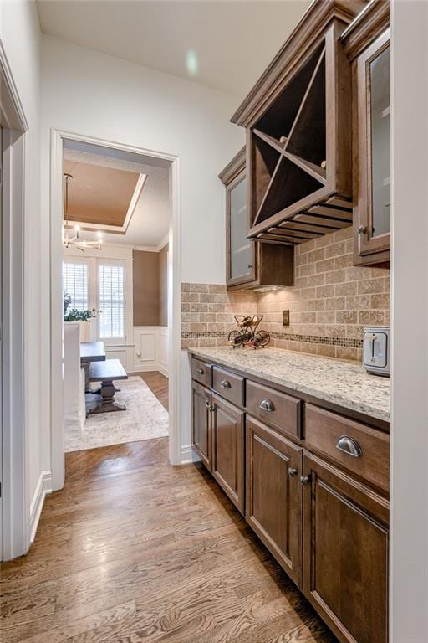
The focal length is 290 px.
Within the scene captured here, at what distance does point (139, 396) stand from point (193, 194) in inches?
123

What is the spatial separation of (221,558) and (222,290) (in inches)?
72.8

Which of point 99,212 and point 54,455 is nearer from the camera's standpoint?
point 54,455

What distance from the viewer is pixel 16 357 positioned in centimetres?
147

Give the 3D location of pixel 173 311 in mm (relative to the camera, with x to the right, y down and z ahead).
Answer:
(-342, -88, 2441)

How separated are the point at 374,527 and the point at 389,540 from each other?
0.04 metres

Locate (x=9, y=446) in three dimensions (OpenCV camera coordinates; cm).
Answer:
(-102, 62, 145)

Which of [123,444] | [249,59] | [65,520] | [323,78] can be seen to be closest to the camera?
[323,78]

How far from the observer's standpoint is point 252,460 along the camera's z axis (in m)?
1.47

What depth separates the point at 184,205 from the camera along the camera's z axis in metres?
2.46

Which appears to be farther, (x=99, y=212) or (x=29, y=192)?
(x=99, y=212)

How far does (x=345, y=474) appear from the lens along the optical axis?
933mm

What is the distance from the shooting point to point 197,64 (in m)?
2.32

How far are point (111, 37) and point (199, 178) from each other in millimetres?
1098

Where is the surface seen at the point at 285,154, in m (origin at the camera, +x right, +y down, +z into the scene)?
(0.40, -0.94, 1.63)

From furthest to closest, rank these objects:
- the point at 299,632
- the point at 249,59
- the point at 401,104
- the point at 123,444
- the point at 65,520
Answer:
the point at 123,444 > the point at 249,59 > the point at 65,520 > the point at 299,632 > the point at 401,104

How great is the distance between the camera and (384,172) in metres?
1.16

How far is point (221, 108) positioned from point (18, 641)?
11.6 ft

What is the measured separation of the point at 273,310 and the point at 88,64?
7.72 ft

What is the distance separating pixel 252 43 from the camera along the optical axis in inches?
85.0

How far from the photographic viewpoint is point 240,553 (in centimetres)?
148

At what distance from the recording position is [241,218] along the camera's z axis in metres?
2.35
